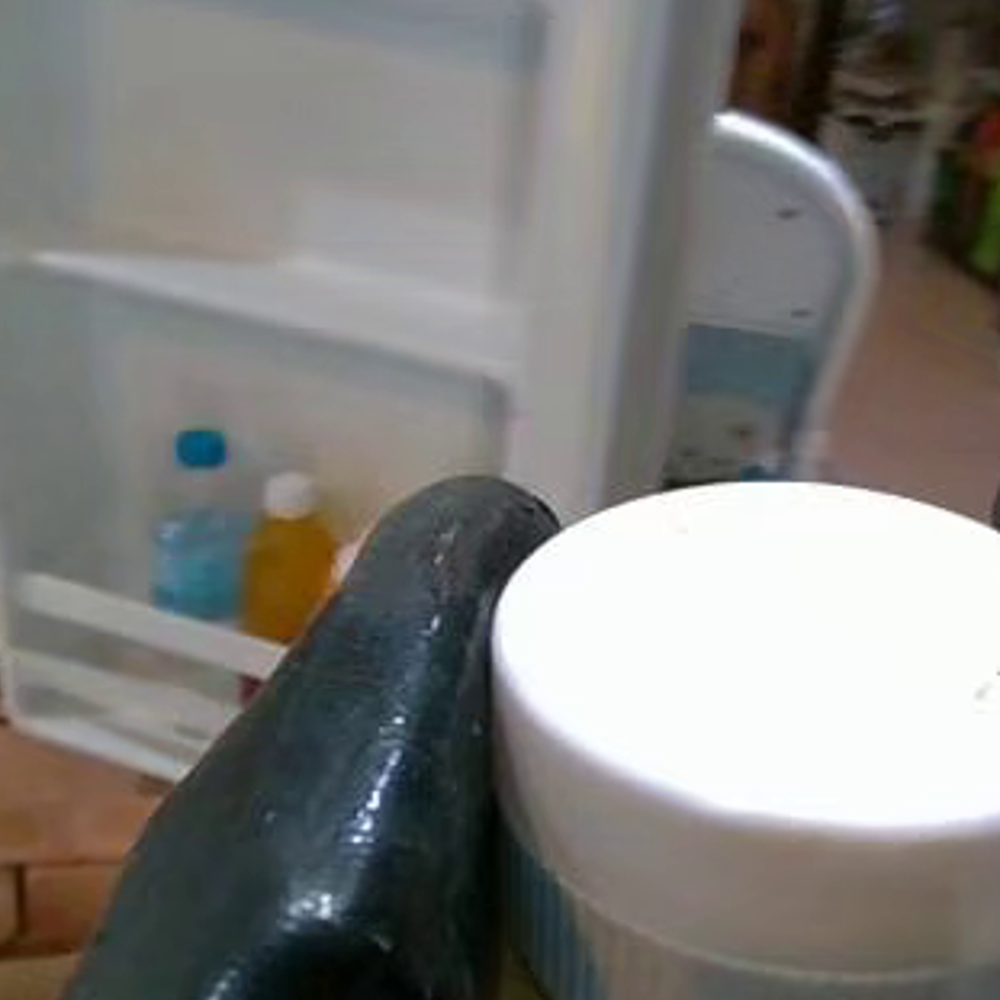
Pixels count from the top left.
Question: Width of the bottle @ x=197, y=532 greater than 8 cm?
1) No
2) Yes
Answer: 1) No

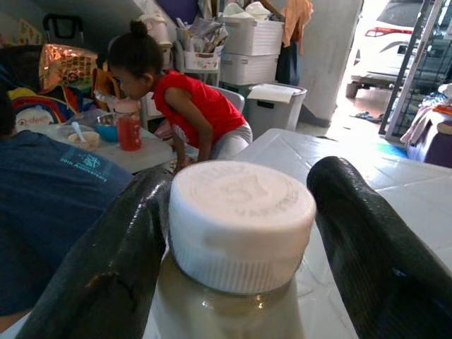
Question: Width of the white cap @ x=242, y=215 greater than 2.2 cm?
1) Yes
2) No
Answer: 1) Yes

